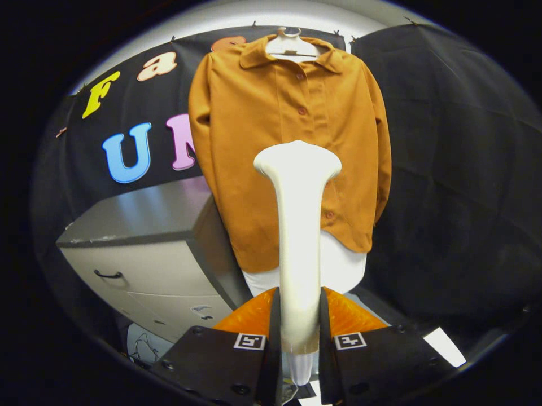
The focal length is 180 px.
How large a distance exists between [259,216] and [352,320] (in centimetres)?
30.8

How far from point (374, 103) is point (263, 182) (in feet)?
1.180

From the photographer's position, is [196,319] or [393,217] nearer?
[196,319]

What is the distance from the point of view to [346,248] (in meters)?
0.442

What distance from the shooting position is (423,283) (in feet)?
1.867

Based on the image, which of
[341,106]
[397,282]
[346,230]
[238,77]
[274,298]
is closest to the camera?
[274,298]

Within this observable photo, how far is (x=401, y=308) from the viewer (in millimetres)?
694

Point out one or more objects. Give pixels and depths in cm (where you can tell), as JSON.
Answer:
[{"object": "grey drawer cabinet", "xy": [145, 248], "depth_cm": 23.5}, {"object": "white hanger", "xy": [291, 45]}, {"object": "orange-brown button-up shirt", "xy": [275, 129], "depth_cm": 33.8}, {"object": "white garment steamer", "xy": [297, 225], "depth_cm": 13.4}]

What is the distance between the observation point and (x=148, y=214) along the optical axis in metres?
0.303

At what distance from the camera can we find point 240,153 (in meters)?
0.345

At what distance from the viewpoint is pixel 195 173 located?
873 mm

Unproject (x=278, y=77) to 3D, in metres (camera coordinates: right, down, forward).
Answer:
(0.000, -0.297, 0.296)

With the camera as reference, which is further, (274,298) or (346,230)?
(346,230)

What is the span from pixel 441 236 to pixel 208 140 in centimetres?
86.5

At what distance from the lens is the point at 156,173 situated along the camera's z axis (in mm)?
800

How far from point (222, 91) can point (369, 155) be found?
368 millimetres

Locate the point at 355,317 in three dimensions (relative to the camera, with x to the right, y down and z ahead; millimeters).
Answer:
(46, 77, 80)

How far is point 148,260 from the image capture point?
0.805 ft
